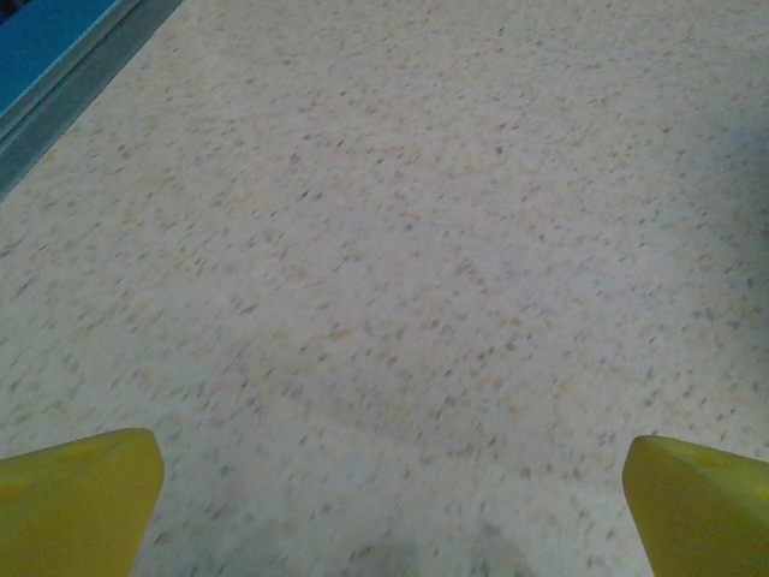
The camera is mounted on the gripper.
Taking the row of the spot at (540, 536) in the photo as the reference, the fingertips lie above it.
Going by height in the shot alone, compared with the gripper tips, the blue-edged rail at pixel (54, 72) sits higher.
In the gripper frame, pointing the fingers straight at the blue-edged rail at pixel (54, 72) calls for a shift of 0.220m left and 0.061m up.
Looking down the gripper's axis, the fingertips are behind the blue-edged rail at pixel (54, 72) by 0.259m.
